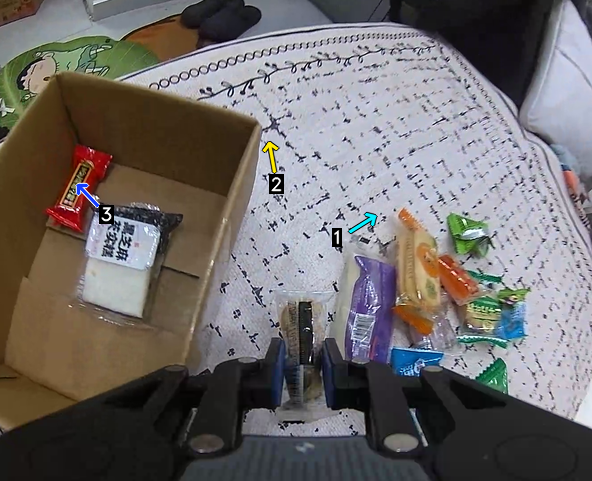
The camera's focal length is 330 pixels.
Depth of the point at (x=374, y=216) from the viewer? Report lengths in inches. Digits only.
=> 11.6
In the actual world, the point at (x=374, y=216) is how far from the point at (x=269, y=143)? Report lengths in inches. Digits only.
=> 4.6
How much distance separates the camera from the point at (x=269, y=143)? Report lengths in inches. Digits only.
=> 11.5
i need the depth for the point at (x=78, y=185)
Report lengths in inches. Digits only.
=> 8.0
